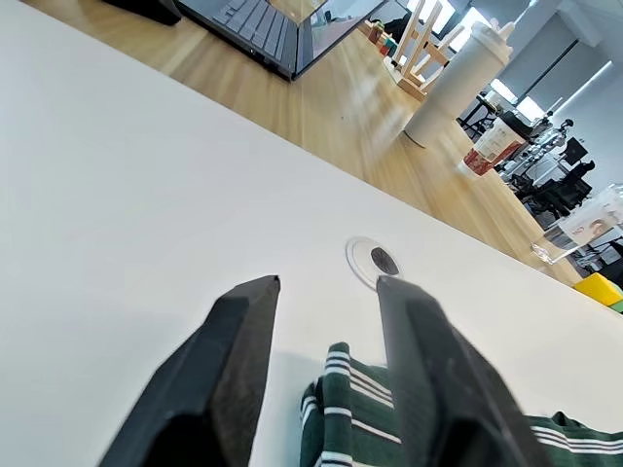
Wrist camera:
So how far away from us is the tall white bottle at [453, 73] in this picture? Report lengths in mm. 511 mm.
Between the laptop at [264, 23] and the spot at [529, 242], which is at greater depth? The spot at [529, 242].
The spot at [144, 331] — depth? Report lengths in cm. 13.0 cm.
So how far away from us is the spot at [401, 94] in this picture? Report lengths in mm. 796 mm.
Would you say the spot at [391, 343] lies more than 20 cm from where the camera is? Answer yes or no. No.
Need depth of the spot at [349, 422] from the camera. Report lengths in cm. 12.9 cm.
